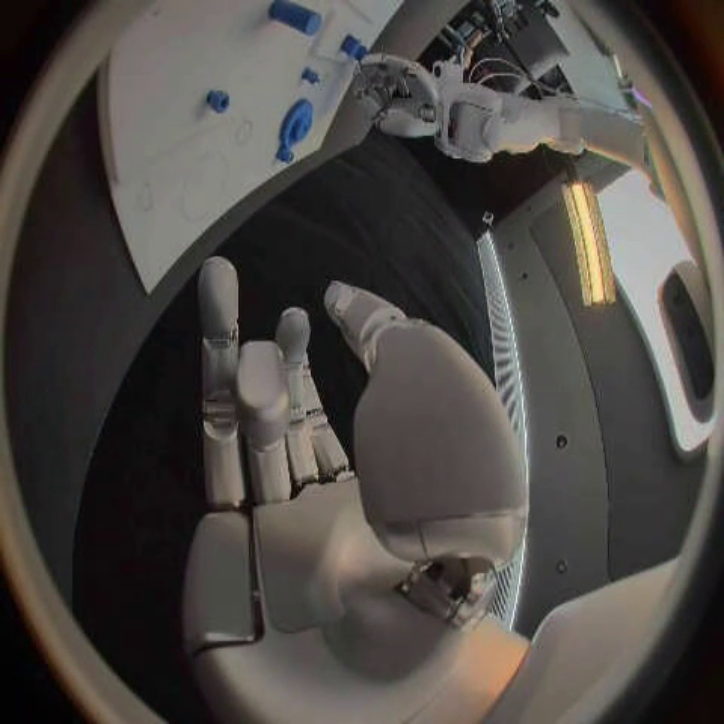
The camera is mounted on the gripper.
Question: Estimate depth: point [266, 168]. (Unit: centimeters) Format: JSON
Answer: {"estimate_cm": 22.6}

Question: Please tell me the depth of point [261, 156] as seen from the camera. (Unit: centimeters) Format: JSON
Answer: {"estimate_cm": 19.6}

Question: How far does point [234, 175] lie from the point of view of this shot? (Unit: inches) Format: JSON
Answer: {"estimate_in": 6.9}

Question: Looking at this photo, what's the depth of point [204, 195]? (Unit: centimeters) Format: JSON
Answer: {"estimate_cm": 14.9}

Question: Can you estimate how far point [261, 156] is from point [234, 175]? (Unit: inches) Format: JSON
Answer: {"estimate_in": 1.9}

